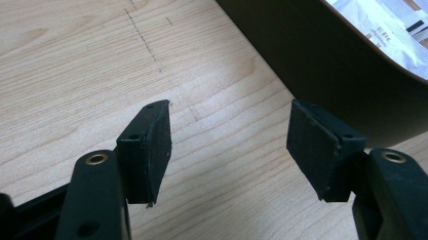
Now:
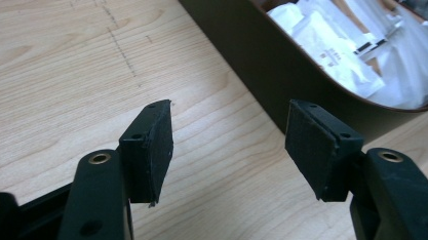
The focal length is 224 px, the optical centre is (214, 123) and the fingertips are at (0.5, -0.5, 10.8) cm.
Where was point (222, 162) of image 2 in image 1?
[251, 154]
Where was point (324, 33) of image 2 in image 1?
[371, 10]
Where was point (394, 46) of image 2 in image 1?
out of view
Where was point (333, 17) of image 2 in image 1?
out of view
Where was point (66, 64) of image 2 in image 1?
[82, 47]
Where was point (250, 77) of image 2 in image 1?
[281, 61]
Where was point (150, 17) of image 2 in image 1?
out of view
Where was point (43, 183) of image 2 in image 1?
[62, 173]
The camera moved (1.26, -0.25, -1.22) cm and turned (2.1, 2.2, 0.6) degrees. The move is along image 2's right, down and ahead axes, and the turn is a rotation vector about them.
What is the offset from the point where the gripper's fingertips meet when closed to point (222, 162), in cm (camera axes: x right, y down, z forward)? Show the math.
Match in image 1: (251, 154)
Lens distortion: small
Without the rotation = (251, 154) rotated by (-2.1, -2.2, -0.6) degrees = (243, 162)
Disparity in x = 243 − 222 = 21 px
Pixels from centre = 243 − 214 = 29 px
Depth = (focal length × move right − pixels from centre × move ahead) / disparity = (224 × 1.26 − 29 × (-1.22)) / 21 = (282.24 − (-35.38)) / 21 = 317.62 / 21 = 15.1 cm
Right of the camera = (x − centre x) × depth / focal length = (222 − 214) × 15.1 / 224 = 0.5 cm
Down from the camera = (y − centre y) × depth / focal length = (162 − 123) × 15.1 / 224 = 2.6 cm
Offset = (right, down, depth) − fingertips = (0.5, 2.6, 15.1) − (0.5, -0.5, 10.8) = (0.0, 3.1, 4.3) cm
Between the fingers? no
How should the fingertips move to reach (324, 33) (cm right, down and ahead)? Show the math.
Match in image 1: (371, 10)
Lens distortion: small
Without the rotation = (371, 10) rotated by (-2.1, -2.2, -0.6) degrees = (355, 21)
Disparity in x = 355 − 324 = 31 px
Pixels from centre = 355 − 214 = 141 px
Depth = (focal length × move right − pixels from centre × move ahead) / disparity = (224 × 1.26 − 141 × (-1.22)) / 31 = (282.24 − (-172.02)) / 31 = 454.26 / 31 = 14.7 cm
Right of the camera = (x − centre x) × depth / focal length = (324 − 214) × 14.7 / 224 = 7.2 cm
Down from the camera = (y − centre y) × depth / focal length = (33 − 123) × 14.7 / 224 = -5.9 cm
Offset = (right, down, depth) − fingertips = (7.2, -5.9, 14.7) − (0.5, -0.5, 10.8) = (6.7, -5.4, 3.9) cm
Between the fingers? no
